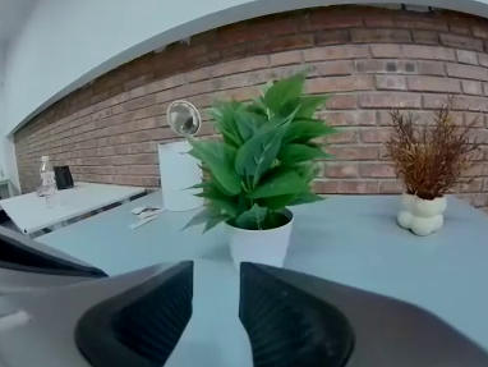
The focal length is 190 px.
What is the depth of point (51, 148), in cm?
144.8
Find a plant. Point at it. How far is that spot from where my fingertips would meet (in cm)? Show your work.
Where the fingertips would meet: at (204, 261), depth: about 10.7 cm
Plant: at (259, 170), depth: about 21.6 cm
Ahead = object depth - fingertip depth = 21.6 - 10.7 = 10.9 cm
Right of the fingertips: about 5.6 cm
Down from the fingertips: about -5.3 cm
Total distance = sqrt(ahead^2 + right^2 + down^2) = sqrt(10.9^2 + 5.6^2 + (-5.3)^2) = 13.4 cm
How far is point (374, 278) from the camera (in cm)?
21.4
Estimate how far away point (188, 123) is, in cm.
67.7
